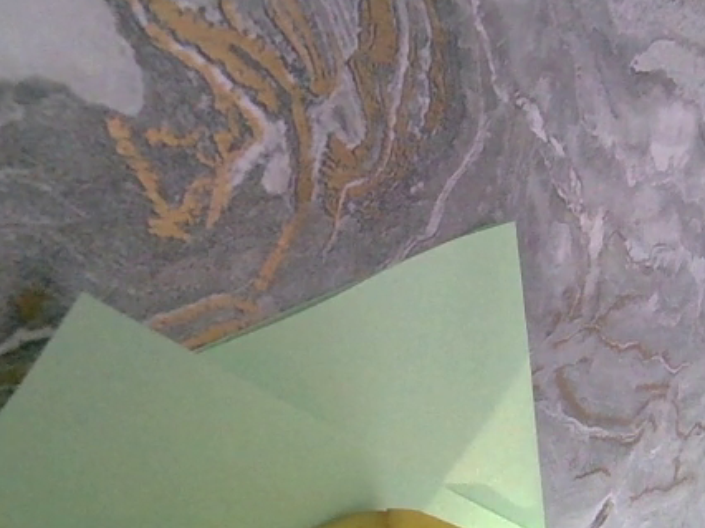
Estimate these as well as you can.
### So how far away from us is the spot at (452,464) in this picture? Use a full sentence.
Relative to the camera, the spot at (452,464) sits at a depth of 0.102 metres.

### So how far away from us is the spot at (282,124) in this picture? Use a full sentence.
Relative to the camera, the spot at (282,124) sits at a depth of 0.072 metres.

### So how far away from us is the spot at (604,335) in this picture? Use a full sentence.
Relative to the camera, the spot at (604,335) sits at a depth of 0.135 metres.

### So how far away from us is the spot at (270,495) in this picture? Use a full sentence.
Relative to the camera, the spot at (270,495) sits at a depth of 0.075 metres.

